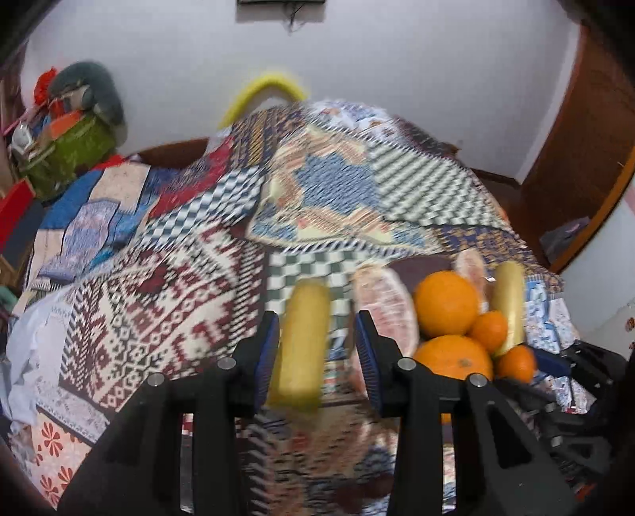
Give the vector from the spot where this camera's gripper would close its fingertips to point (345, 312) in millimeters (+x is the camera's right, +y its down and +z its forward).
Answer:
(23, 11, 66)

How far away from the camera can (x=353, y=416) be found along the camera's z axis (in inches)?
5.80

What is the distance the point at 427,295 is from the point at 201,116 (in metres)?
1.378

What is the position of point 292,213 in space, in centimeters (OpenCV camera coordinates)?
(-3.1, -5.2, 29.5)

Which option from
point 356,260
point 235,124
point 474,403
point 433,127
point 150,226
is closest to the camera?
point 474,403

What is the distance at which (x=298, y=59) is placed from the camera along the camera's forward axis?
35.68 inches

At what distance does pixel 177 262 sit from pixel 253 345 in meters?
0.150

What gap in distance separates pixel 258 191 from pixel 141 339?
0.695ft

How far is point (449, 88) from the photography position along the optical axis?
41.00 inches

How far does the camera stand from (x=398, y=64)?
3.109 ft

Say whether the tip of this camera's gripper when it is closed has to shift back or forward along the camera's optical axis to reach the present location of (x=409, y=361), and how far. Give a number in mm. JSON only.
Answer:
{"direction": "back", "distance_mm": 54}

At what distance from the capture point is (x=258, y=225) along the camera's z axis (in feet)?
0.876

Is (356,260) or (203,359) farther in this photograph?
(356,260)

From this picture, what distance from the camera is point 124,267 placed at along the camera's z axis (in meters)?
0.220

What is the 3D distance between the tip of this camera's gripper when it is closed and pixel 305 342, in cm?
2.7

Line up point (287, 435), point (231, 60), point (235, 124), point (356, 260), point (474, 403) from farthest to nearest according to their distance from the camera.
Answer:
point (231, 60) > point (235, 124) > point (356, 260) > point (287, 435) > point (474, 403)

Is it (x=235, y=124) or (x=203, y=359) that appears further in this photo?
(x=235, y=124)

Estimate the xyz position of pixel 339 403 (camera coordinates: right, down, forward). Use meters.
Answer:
(0.015, 0.106, 0.152)

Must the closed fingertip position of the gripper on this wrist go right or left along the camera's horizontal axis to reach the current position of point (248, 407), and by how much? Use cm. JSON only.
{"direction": "left", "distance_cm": 2.2}

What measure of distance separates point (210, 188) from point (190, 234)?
0.137m

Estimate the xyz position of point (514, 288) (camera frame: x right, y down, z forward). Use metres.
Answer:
(0.180, 0.030, 0.170)

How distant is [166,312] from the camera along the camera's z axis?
0.547 feet

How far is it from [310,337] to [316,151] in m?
0.300

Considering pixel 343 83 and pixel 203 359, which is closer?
pixel 203 359

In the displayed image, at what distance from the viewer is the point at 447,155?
46.2cm

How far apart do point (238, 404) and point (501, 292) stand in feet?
0.738

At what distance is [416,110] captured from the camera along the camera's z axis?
1186mm
